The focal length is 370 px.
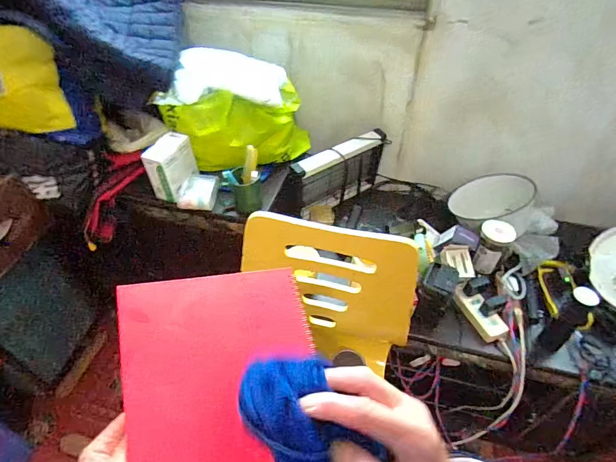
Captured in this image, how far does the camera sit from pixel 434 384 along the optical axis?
1119mm

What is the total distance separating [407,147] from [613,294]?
74.6 centimetres

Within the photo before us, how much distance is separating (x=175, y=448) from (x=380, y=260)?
0.747 metres

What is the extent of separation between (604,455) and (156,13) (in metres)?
1.970

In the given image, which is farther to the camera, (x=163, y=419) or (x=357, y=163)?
(x=357, y=163)

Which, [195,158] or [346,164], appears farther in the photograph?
[346,164]

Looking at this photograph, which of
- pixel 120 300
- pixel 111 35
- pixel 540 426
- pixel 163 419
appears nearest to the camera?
pixel 163 419

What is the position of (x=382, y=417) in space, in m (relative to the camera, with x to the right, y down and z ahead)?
(0.048, 0.121, 0.241)

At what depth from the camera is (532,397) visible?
1131 millimetres

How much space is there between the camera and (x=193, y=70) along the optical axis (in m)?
1.049

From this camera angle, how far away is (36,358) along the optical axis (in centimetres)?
130.3

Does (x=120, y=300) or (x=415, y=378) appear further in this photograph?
(x=415, y=378)

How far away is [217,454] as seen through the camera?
360mm

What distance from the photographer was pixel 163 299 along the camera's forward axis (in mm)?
404

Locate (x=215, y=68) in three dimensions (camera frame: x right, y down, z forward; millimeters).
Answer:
(-265, -465, 1069)

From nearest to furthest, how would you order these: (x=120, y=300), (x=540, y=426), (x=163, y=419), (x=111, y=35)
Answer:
1. (x=163, y=419)
2. (x=120, y=300)
3. (x=111, y=35)
4. (x=540, y=426)

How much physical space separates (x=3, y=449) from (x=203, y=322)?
4.466 ft

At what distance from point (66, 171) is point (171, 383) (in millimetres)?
959

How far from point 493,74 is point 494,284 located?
2.065 feet

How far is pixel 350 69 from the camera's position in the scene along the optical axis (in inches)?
47.42

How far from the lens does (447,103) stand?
121.2 cm

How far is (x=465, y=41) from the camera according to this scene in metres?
1.063

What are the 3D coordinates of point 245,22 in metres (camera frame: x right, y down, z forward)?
(-0.199, -0.663, 1.186)
